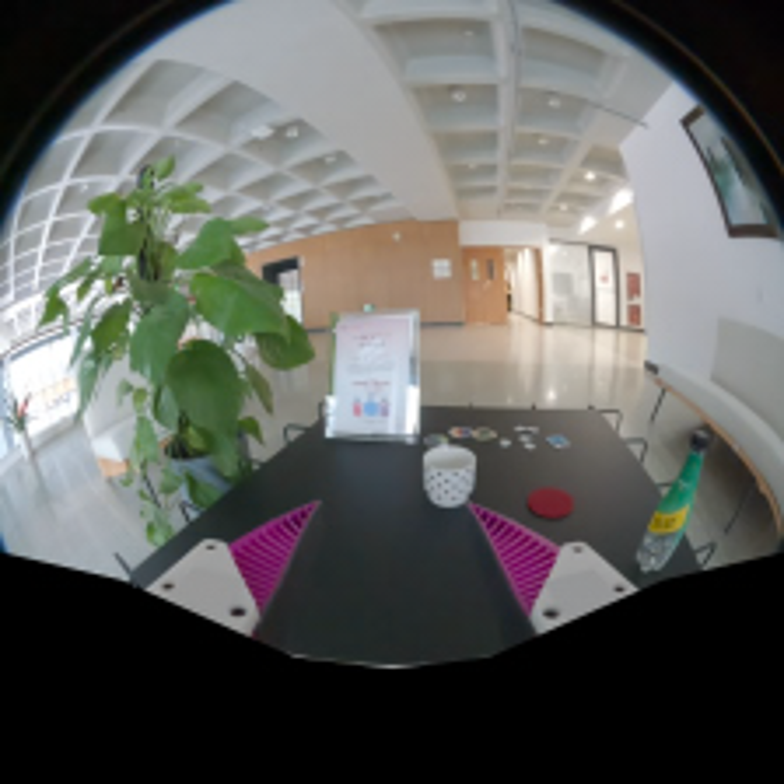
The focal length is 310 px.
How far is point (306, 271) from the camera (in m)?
7.43
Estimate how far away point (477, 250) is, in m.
6.56
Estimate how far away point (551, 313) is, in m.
6.48
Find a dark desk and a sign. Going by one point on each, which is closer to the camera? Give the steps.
Dark desk: pixel (369, 579), depth: about 35.0 cm
Sign: pixel (376, 372), depth: about 77.9 cm
Compare the depths: 35.0 < 77.9
Closer: dark desk
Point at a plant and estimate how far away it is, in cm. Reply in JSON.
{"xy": [176, 334], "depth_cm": 43.8}
